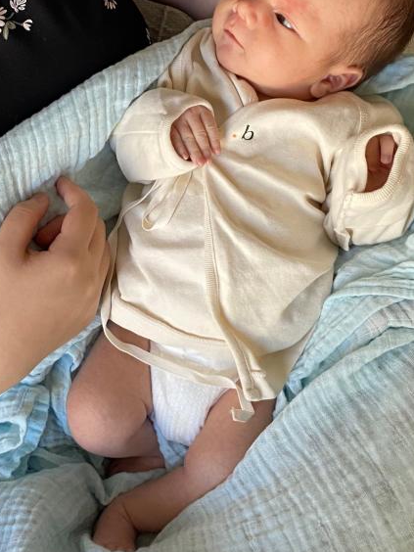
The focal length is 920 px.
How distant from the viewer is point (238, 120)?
1022 millimetres

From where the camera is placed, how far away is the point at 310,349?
102 cm

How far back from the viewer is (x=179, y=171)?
97 centimetres

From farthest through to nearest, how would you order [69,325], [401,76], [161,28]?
1. [161,28]
2. [401,76]
3. [69,325]

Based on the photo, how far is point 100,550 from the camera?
0.94 m

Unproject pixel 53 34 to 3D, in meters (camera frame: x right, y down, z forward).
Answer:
(-0.16, -0.26, 0.95)

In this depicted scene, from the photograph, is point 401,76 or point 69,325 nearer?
point 69,325

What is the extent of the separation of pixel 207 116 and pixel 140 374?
0.29m

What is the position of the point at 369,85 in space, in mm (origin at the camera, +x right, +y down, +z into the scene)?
(197, -231, 1119)

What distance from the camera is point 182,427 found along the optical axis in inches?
41.2

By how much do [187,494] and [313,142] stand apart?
0.40 m

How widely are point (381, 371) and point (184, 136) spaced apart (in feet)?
1.02

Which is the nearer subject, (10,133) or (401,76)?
(10,133)

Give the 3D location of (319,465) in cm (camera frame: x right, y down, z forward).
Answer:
(10, 17, 92)

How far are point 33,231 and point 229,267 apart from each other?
8.1 inches

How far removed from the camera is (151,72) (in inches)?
39.5

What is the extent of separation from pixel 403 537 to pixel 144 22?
66 centimetres

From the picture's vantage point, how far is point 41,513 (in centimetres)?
95

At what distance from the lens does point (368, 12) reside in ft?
3.34

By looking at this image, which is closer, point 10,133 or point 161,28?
point 10,133

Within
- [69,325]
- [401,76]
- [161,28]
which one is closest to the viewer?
[69,325]

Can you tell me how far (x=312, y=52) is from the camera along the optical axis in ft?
3.37

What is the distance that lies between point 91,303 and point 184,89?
281mm
